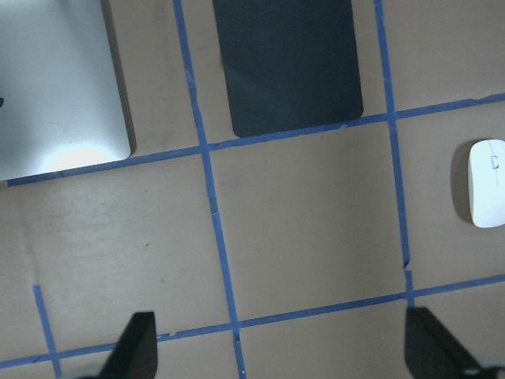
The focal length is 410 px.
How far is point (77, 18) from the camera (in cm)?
48.1
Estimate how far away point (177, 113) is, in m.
0.507
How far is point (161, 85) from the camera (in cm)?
50.2
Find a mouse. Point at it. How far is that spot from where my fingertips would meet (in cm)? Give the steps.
Where the fingertips would meet: pixel (277, 318), depth ≈ 16.0 cm
Mouse: pixel (493, 170), depth ≈ 51.3 cm
Ahead = object depth - fingertip depth = 51.3 - 16.0 = 35.3 cm
Right of the fingertips ≈ 29.7 cm
Down from the fingertips ≈ -5.8 cm
Straight-line distance = √(ahead² + right² + down²) = √(35.3² + 29.7² + (-5.8)²) = 46.5 cm
